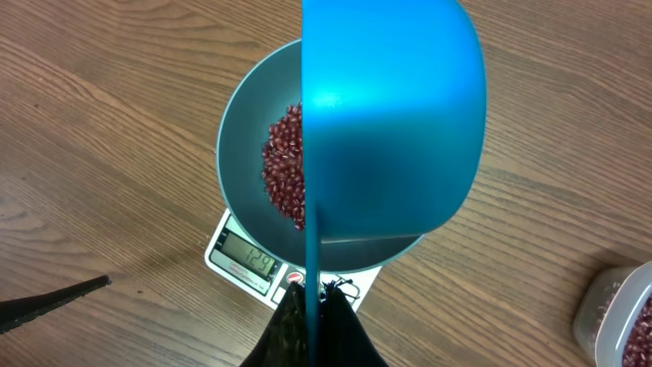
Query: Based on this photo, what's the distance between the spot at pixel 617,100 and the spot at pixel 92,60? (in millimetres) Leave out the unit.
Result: 535
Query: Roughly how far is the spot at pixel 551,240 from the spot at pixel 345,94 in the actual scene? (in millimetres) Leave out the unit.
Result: 302
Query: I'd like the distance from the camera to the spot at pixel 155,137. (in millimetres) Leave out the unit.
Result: 352
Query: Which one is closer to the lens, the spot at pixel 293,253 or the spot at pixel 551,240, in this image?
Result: spot at pixel 293,253
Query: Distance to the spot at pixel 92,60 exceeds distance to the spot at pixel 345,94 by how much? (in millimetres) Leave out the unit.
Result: 286
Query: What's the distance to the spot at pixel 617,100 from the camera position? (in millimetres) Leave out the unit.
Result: 296
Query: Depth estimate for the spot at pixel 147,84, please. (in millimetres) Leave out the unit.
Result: 357
